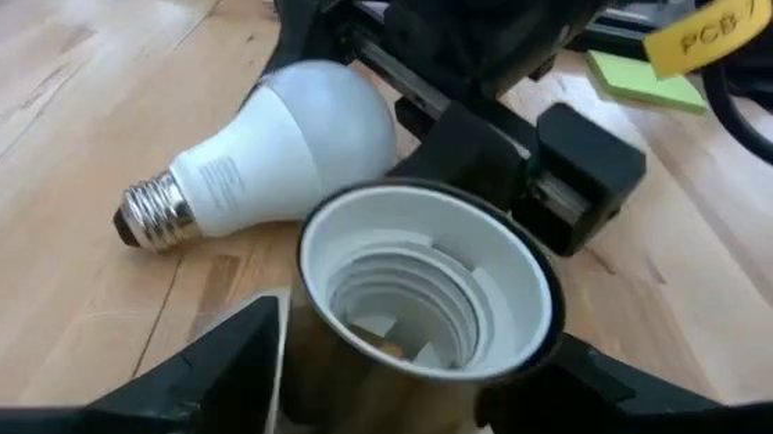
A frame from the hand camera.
- What is the two-direction offset between the gripper axis and the lightbulb in cm? No need to be exact.
- 3 cm to the left; 3 cm up
- How far is the socket from the tool's pointing line, up or down, in the wrist camera image in cm? No need to be exact.
- 1 cm up
- gripper pushed 9 cm where it points... still short of the lightbulb? (yes/no)
- no
